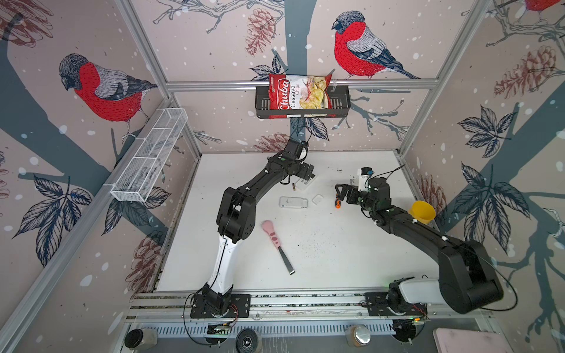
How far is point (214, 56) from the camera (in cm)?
88.3
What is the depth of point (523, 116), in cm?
60.5
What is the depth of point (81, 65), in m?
0.603
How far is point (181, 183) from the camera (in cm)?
114.8
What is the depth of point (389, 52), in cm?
87.8
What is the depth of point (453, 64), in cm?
86.7
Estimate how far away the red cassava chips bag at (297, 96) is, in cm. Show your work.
Endpoints: (267, 96), (327, 96)
True span ≈ 25.0 cm
Span in the image = 327 − 267 = 60 px
Focal length ≈ 210 px
Depth = focal length × true span / span in the image = 210 × 25.0 / 60 = 87.5 cm
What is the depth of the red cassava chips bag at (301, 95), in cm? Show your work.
Endpoints: (301, 73), (301, 117)
True span ≈ 17.4 cm
Span in the image = 117 − 73 = 44 px
Depth = focal length × true span / span in the image = 210 × 17.4 / 44 = 83.0 cm
